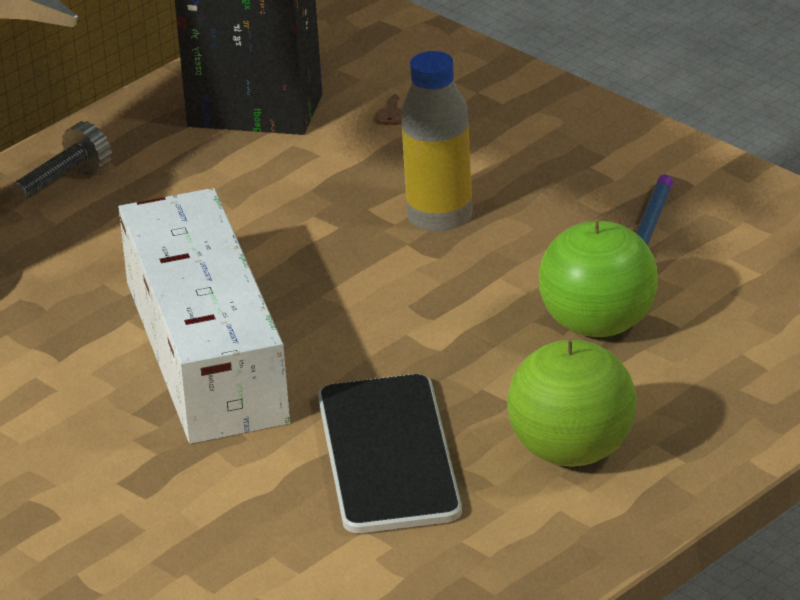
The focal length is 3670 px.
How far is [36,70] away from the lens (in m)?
2.83

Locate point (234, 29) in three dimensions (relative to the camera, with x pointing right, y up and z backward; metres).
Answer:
(-0.121, 0.197, -2.675)

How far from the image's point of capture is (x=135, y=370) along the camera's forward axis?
8.121ft

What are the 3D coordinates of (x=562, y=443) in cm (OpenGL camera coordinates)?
(10.3, -9.1, -232.1)

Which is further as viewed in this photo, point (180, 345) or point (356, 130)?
point (356, 130)

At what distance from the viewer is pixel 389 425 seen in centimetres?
239.4

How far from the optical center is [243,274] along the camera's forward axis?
244.7cm

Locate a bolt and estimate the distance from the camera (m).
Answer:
[75,153], 2.664 m

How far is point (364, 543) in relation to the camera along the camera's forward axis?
230.5 centimetres

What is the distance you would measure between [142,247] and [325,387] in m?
0.16

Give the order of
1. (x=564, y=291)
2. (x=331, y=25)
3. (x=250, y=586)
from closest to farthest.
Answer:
(x=250, y=586)
(x=564, y=291)
(x=331, y=25)

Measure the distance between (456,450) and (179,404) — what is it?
187mm

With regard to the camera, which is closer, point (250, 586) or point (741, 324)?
point (250, 586)

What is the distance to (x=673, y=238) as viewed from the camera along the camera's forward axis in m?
2.57

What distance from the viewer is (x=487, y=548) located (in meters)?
2.29

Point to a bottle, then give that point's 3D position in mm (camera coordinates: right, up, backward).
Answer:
(436, 146), at (25, 107, -2558)

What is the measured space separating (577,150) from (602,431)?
0.41 m

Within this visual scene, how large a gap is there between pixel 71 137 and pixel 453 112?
0.30 m

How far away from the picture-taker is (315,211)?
262.8 cm
